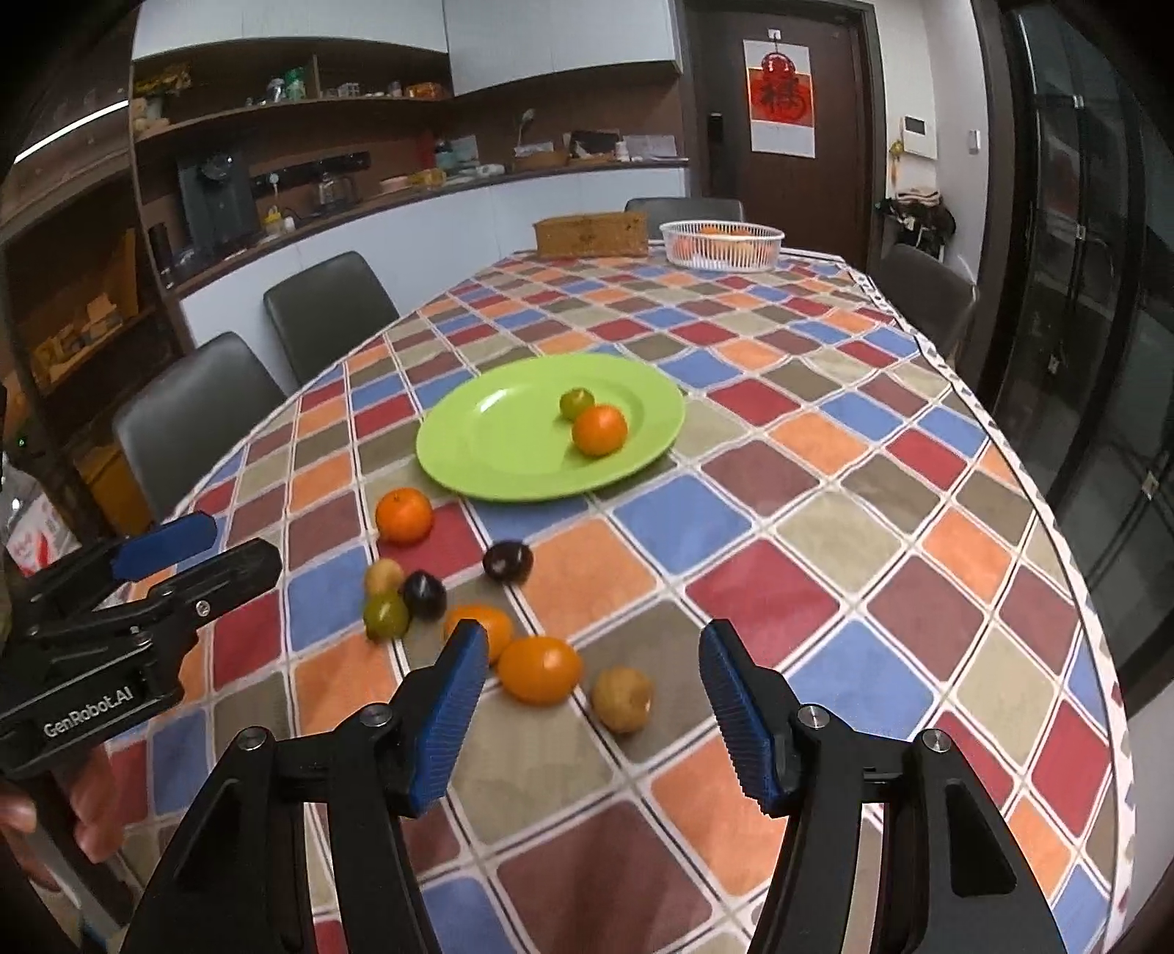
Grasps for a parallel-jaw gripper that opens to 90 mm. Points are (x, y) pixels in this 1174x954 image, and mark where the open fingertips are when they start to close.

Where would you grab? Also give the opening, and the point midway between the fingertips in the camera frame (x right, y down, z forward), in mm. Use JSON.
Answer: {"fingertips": [[357, 535], [466, 520]], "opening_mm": 84, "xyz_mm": [-125, 15, 290]}

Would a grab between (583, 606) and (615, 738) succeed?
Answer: No

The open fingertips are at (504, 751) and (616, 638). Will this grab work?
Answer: Yes

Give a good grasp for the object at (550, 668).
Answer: [[528, 619], [530, 754]]

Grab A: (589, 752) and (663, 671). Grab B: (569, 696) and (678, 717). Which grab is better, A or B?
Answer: A

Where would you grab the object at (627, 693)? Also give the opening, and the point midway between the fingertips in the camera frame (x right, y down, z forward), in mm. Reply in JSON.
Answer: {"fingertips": [[572, 713], [675, 702]], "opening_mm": 47, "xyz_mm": [14, 91, 189]}

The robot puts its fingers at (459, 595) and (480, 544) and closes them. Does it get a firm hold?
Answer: No

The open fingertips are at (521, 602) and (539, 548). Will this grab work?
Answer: Yes

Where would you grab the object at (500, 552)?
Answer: [[474, 575], [550, 564]]

